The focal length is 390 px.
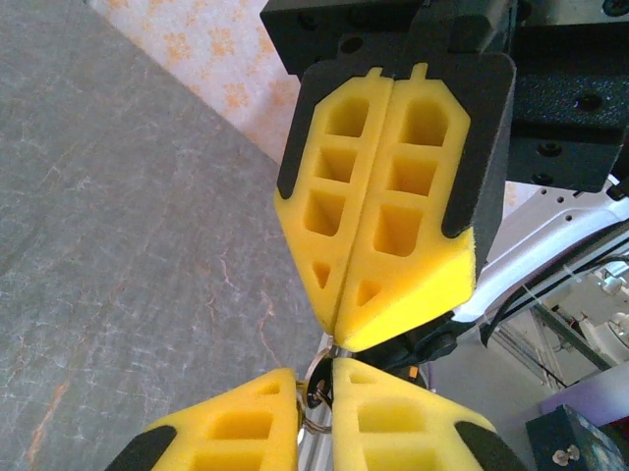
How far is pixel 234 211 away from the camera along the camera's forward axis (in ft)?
1.823

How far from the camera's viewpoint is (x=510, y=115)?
0.086 meters

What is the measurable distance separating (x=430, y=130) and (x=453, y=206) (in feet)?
0.072

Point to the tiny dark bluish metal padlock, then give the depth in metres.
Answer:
[315, 389], 0.090 metres

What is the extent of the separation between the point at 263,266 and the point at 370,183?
0.435m

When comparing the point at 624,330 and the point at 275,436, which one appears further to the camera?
the point at 624,330

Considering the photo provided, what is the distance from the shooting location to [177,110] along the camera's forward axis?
642mm

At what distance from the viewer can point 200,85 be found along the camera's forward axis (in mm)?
753

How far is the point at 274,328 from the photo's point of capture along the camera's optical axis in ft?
1.497

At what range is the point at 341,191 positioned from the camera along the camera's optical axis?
0.093m

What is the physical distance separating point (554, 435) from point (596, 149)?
0.622m

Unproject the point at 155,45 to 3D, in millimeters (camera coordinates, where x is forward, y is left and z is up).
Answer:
(740, 297, 369)

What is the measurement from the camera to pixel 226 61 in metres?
0.718

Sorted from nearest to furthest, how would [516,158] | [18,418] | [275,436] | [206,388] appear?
[275,436]
[516,158]
[18,418]
[206,388]

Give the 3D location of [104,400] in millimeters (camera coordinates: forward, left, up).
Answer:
(297, 159, -128)

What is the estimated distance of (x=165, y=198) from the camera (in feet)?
1.593

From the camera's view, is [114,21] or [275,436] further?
[114,21]

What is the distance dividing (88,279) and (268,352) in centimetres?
19.6
